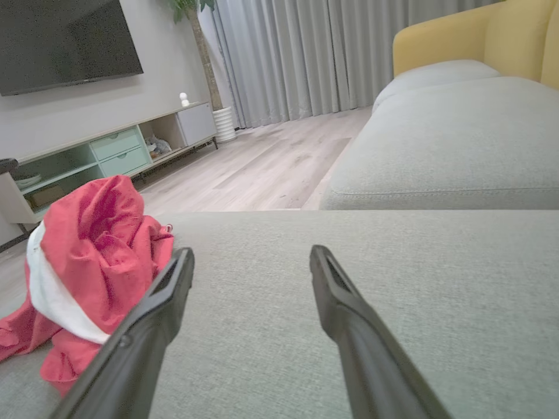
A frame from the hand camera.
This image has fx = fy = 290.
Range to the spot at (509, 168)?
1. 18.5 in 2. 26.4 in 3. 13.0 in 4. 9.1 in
1. 18.5 in
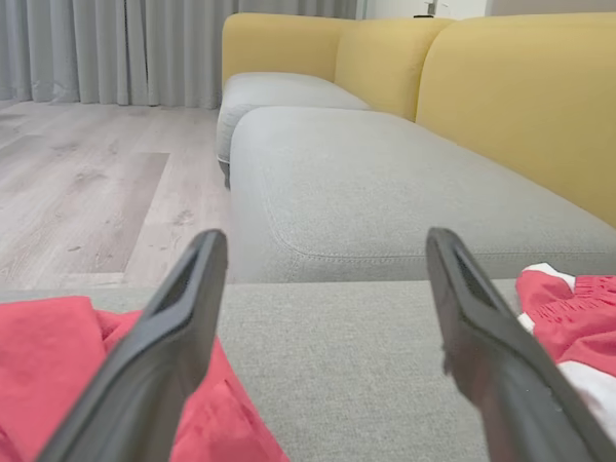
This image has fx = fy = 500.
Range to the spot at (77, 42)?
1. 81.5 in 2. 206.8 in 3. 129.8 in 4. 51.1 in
3. 129.8 in
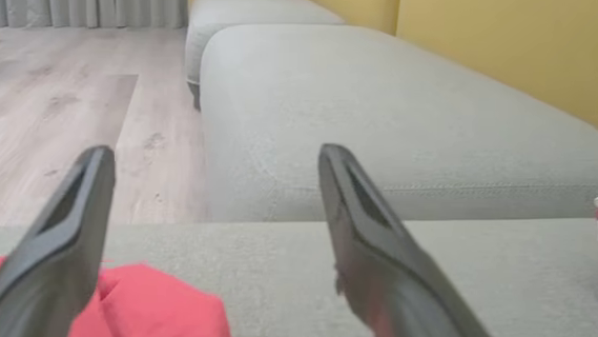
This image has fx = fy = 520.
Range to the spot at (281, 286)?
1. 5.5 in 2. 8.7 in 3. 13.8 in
3. 13.8 in
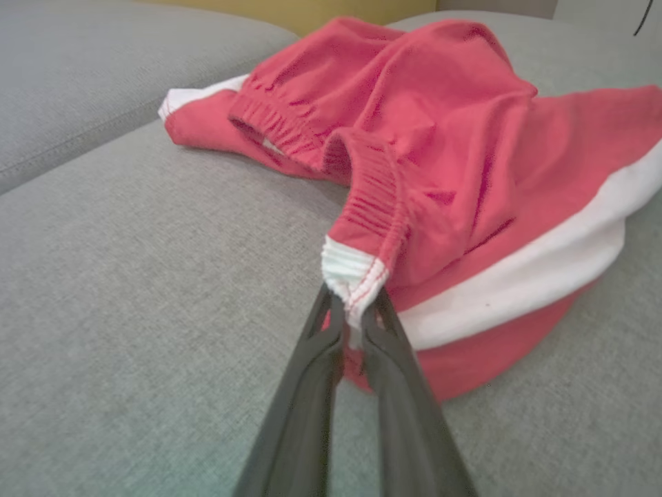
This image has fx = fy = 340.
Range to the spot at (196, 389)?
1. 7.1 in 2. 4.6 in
2. 4.6 in
